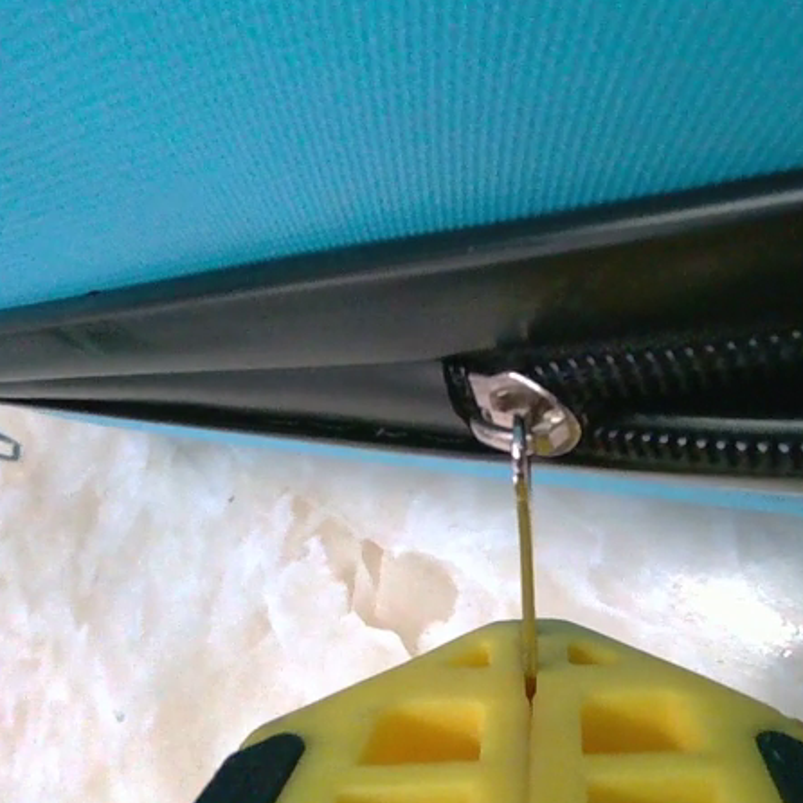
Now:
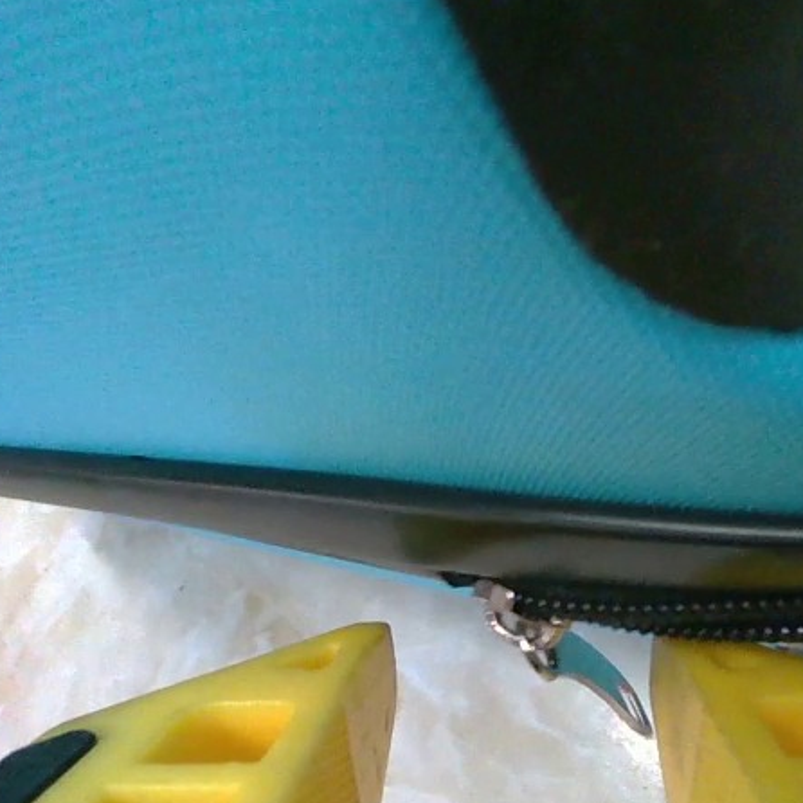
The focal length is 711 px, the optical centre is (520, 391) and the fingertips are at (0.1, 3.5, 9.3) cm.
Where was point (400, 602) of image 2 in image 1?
[444, 491]
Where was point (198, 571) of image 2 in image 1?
[244, 481]
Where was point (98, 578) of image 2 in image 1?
[153, 497]
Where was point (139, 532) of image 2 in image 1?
[185, 447]
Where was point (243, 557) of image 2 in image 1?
[285, 463]
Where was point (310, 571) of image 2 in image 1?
[353, 471]
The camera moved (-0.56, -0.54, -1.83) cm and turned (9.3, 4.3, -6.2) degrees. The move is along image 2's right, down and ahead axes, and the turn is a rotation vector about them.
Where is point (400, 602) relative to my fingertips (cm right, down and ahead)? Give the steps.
In image 1: (444, 491)
Lens distortion: small
Corrected for the turn = (444, 491) rotated by (-9.3, -4.3, 6.2) degrees = (368, 602)
Parallax in x = 368 - 400 = -32 px
Pixels from centre = 368 - 520 = -152 px
Depth = (focal length · move right - pixels from centre · move ahead) / parallax = (711 · (-0.56) - (-152) · (-1.83)) / (-32) = (-398.16 - 278.16) / (-32) = -676.32 / (-32) = 21.1 cm
Right of the camera = (x - centre x) · depth / focal length = (400 - 520) · 21.1 / 711 = -3.6 cm
Down from the camera = (y - centre y) · depth / focal length = (602 - 391) · 21.1 / 711 = 6.3 cm
Offset = (right, down, depth) - fingertips = (-3.6, 6.3, 21.1) - (0.1, 3.5, 9.3) = (-3.7, 2.8, 11.8) cm
Between the fingers? no
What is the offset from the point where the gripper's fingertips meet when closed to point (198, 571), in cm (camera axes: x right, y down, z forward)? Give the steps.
In image 1: (244, 481)
Lens distortion: small
Corrected for the turn = (244, 481) rotated by (-9.3, -4.3, 6.2) degrees = (155, 571)
Parallax in x = 155 - 198 = -43 px
Pixels from centre = 155 - 520 = -365 px
Depth = (focal length · move right - pixels from centre · move ahead) / parallax = (711 · (-0.56) - (-365) · (-1.83)) / (-43) = (-398.16 - 667.95) / (-43) = -1066.11 / (-43) = 24.8 cm
Right of the camera ≈ -11.4 cm
Down from the camera ≈ 6.4 cm
Offset = (right, down, depth) - fingertips = (-11.4, 6.4, 24.8) - (0.1, 3.5, 9.3) = (-11.5, 2.9, 15.5) cm
Between the fingers? no
